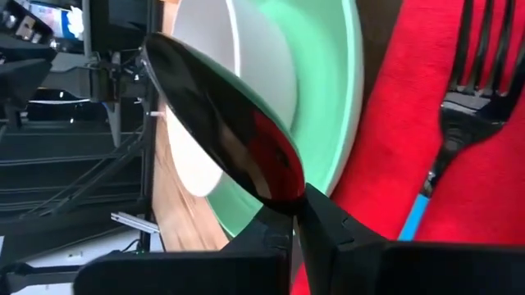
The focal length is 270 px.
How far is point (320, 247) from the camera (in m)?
0.069
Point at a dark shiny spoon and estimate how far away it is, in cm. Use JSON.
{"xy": [221, 123], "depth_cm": 7.5}
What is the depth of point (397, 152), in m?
0.143
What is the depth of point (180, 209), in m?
0.540
